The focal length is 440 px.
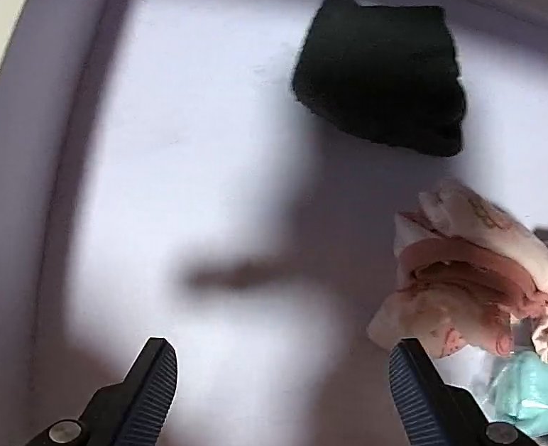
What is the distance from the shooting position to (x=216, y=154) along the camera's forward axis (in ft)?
0.757

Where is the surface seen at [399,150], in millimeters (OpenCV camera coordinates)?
(70, -41, 237)

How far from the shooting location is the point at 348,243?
225 millimetres

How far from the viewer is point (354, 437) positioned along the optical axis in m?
0.205

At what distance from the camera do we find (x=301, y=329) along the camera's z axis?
0.214 metres

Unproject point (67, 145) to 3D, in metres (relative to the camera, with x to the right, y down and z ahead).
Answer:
(-0.115, -0.043, 0.222)

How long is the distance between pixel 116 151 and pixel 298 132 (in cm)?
10.1

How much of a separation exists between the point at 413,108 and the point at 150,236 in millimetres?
156

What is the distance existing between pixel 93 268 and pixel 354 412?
6.05 inches

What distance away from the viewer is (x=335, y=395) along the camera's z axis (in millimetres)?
209

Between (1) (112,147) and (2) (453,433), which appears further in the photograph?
(1) (112,147)

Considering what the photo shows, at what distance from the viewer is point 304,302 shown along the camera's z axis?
8.55 inches

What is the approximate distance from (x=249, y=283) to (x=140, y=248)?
5.8cm

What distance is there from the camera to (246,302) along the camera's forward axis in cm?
21.4

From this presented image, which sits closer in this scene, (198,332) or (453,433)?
(453,433)

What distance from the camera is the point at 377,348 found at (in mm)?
215
